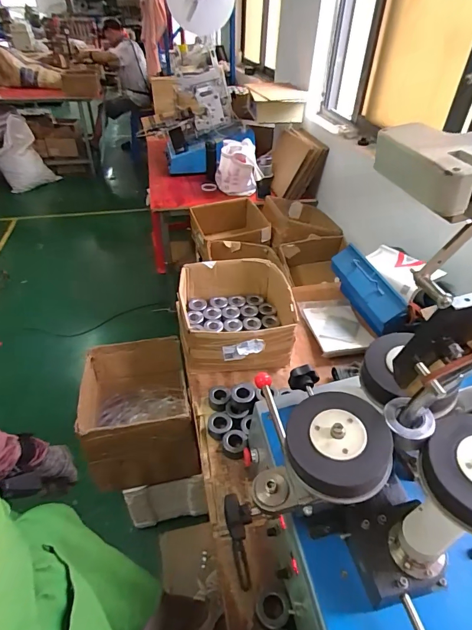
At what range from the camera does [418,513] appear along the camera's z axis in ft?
1.623

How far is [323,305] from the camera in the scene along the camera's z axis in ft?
4.360

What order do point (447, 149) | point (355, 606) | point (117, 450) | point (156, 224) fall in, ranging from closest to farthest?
point (447, 149) → point (355, 606) → point (117, 450) → point (156, 224)

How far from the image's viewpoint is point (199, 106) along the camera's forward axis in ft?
6.928

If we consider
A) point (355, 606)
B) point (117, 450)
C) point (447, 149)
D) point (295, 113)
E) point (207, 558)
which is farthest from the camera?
point (295, 113)

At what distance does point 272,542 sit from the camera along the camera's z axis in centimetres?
74.6

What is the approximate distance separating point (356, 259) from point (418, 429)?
2.751 ft

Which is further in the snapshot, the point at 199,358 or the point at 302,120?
the point at 302,120

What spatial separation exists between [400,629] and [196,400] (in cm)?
63.7

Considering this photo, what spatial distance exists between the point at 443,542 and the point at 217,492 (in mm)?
486

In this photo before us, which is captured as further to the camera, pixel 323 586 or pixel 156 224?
pixel 156 224

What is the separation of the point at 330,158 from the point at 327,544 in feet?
5.531

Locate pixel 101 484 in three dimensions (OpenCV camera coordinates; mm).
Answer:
(-402, 505, 1106)

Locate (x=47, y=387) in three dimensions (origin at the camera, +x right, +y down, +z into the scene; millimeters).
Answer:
(-925, 355, 1817)

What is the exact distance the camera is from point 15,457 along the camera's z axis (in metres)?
0.558

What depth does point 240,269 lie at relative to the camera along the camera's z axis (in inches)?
49.11

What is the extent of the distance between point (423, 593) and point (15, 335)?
208.3 centimetres

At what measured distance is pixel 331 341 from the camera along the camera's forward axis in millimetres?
1146

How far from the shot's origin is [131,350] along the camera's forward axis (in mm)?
1187

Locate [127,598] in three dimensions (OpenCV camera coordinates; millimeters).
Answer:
(-200, 522, 682)

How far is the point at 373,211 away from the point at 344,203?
151 mm

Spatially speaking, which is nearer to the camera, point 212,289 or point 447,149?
point 447,149

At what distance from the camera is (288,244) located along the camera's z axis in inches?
64.83
